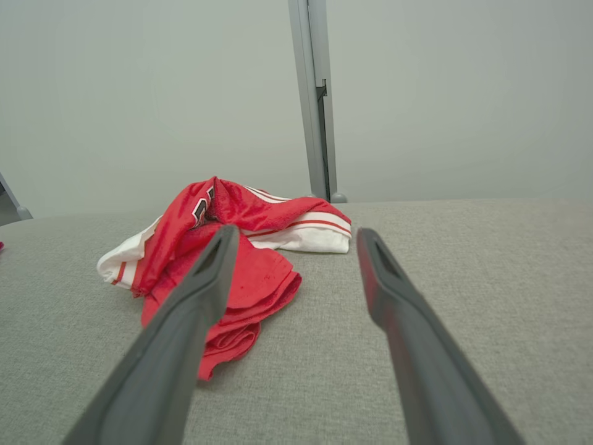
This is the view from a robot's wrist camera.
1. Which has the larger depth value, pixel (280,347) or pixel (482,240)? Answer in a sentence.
From the camera's viewpoint, the farther of pixel (280,347) and pixel (482,240) is pixel (482,240).
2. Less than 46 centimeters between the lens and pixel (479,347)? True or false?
True
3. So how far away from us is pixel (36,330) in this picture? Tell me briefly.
The scene depth at pixel (36,330) is 27.3 centimeters.
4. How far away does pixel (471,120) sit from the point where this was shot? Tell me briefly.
Pixel (471,120) has a depth from the camera of 57.8 centimeters.
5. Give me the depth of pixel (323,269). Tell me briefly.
The camera is separated from pixel (323,269) by 29.2 centimeters.
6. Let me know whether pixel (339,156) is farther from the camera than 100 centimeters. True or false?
False
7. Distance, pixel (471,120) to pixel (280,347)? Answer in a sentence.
The real-world distance between pixel (471,120) and pixel (280,347) is approximately 58.2 centimeters.
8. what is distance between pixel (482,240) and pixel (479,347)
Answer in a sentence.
The direct distance between pixel (482,240) and pixel (479,347) works out to 14.2 centimeters.
